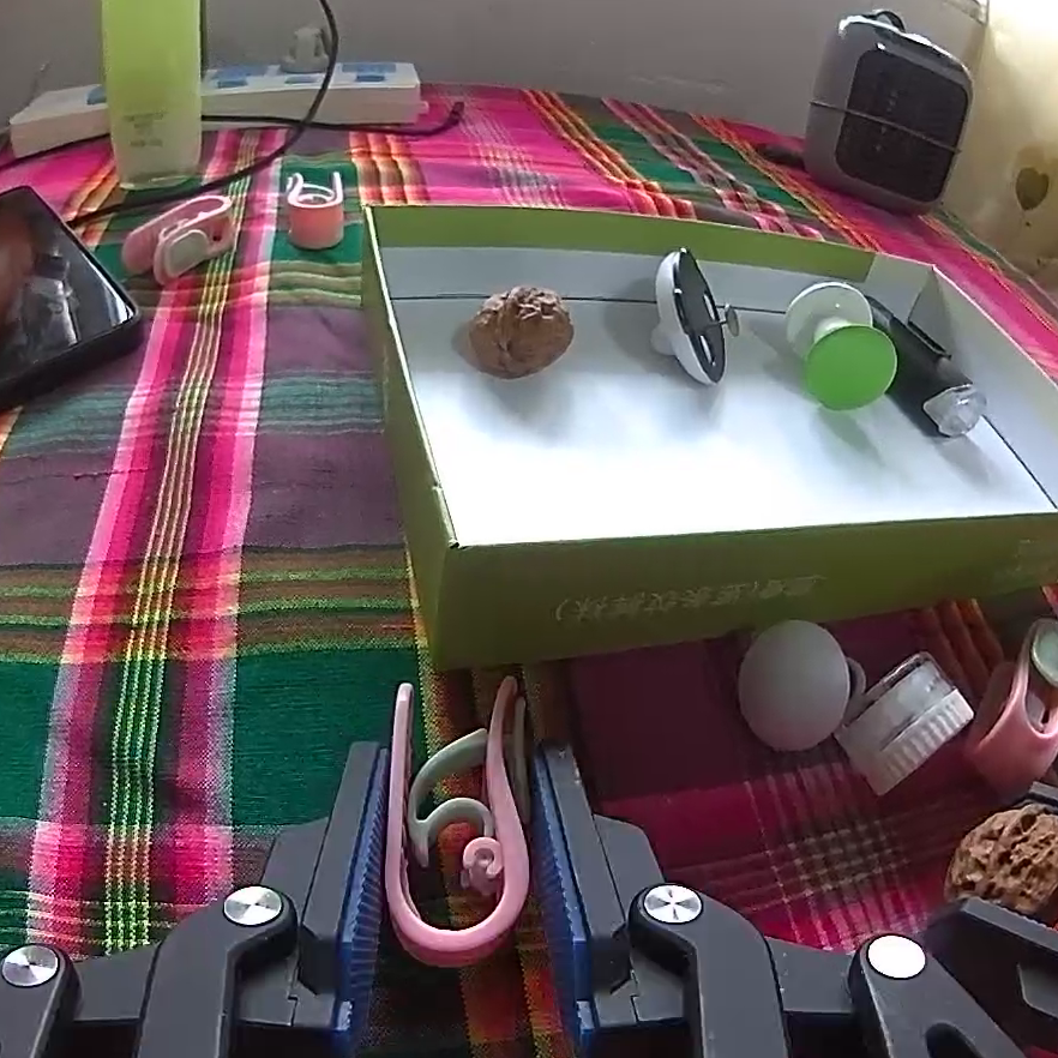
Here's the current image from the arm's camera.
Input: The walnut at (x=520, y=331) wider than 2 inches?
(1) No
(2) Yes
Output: 1
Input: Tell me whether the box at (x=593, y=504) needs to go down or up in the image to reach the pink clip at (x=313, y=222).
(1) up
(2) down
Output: 1
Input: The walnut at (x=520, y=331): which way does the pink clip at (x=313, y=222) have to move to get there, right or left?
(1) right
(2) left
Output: 1
